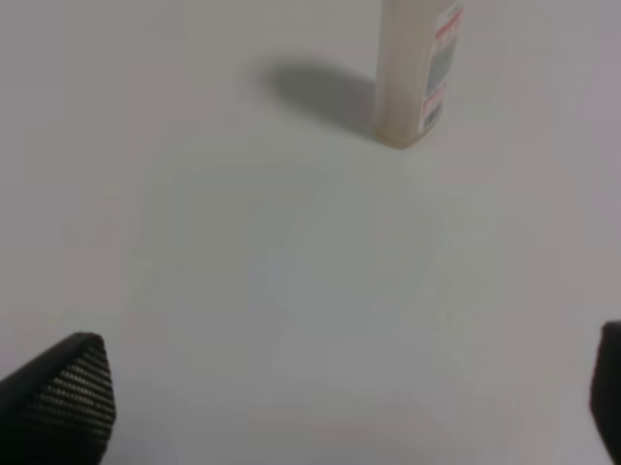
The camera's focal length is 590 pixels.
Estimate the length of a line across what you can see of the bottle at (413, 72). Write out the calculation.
Real span: about 5.2 cm
Edge pixels: (377, 69), (447, 75)
Span in pixels = sqrt((447 - 377)^2 + (75 - 69)^2) = 70 px
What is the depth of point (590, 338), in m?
0.348
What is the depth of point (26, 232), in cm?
38.9
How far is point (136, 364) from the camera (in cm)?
33.1
